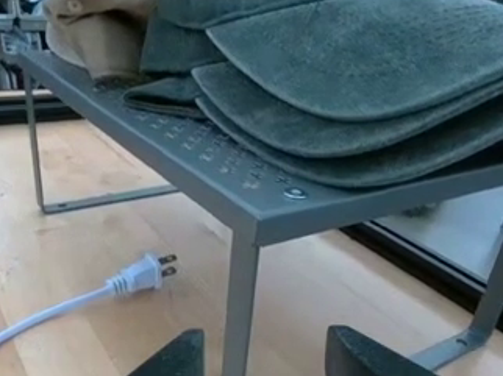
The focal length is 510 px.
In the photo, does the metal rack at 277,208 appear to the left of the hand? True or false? False
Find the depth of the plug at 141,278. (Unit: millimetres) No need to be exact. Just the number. 357
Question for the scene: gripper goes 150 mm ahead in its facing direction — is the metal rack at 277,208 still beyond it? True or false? False
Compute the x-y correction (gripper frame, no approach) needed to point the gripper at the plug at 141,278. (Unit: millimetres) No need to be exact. left 63 and down 80
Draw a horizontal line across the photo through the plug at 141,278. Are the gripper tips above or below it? Below
